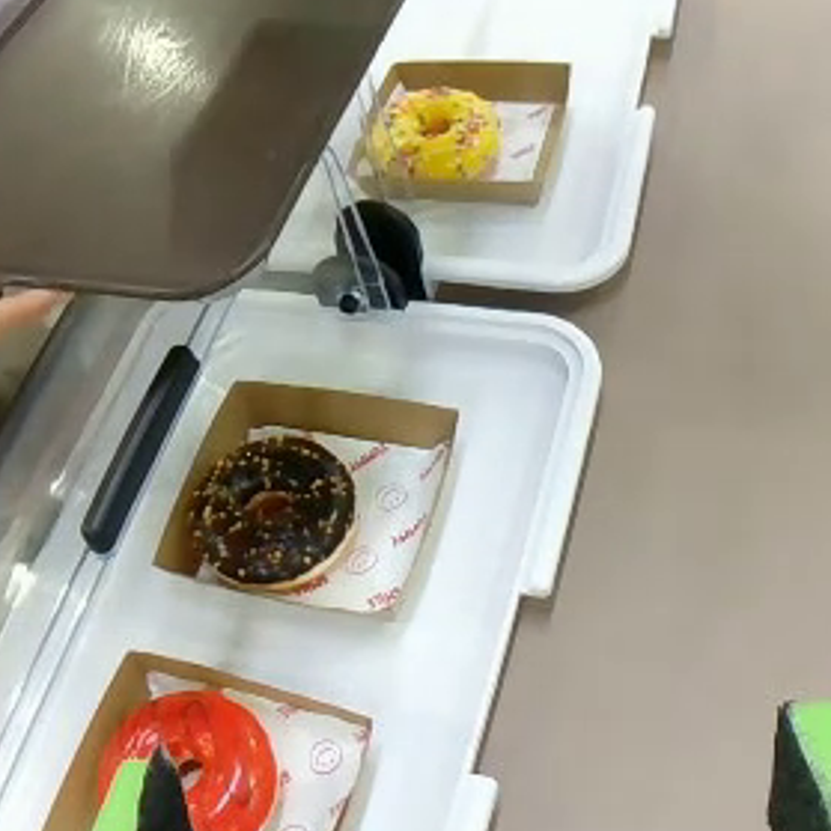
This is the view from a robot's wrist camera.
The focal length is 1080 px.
Q1. If the image is read out row by row starting from the top, is the red donut at (x=215, y=743) reached after the chocolate donut at (x=275, y=510)?
A1. Yes

Q2. Would tapping the chocolate donut at (x=275, y=510) from the right move it closer to the middle of the image?
A2. No

Q3. Tearing strips off a print of this image starting at its bottom, which of the red donut at (x=215, y=743) or the chocolate donut at (x=275, y=510) is torn away first?
A3. The red donut

Q4. Which side, left or right, should the arm veer to deliberately nudge the red donut at (x=215, y=743)?
A4. Left

